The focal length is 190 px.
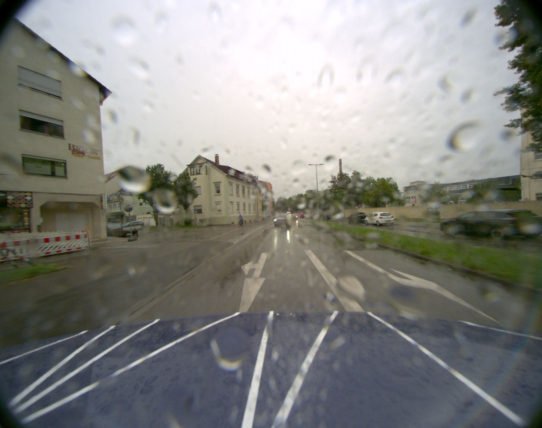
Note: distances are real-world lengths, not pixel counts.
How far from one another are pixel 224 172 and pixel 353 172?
4134cm

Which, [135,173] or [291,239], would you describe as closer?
[291,239]

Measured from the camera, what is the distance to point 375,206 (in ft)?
118

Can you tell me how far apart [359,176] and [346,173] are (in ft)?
22.2

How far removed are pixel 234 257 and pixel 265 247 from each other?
2127 mm

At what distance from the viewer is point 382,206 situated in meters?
37.5

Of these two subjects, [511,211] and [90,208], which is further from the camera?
[511,211]

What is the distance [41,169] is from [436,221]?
33.9 m

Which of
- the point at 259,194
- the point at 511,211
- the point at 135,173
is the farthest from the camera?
the point at 135,173

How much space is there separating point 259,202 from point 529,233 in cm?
4542

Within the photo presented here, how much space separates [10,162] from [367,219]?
29.9 meters

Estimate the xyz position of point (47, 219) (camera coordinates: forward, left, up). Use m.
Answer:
(13.82, 16.28, -0.25)

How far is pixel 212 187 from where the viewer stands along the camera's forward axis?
34607 mm

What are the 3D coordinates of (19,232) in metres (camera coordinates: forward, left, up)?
(11.88, 15.75, -0.99)

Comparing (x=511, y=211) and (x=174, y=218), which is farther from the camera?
(x=174, y=218)

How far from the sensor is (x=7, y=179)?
37.5ft

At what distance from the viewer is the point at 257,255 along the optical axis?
25.1 ft

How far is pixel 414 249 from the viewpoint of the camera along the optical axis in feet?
22.2

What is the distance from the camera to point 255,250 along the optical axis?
882 centimetres

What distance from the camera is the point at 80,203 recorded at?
1526 cm

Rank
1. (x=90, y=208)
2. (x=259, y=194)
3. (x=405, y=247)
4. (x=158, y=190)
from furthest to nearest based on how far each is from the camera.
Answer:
(x=259, y=194), (x=158, y=190), (x=90, y=208), (x=405, y=247)

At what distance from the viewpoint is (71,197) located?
13761mm

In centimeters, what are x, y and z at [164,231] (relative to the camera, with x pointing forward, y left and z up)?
(2451, 1392, -202)
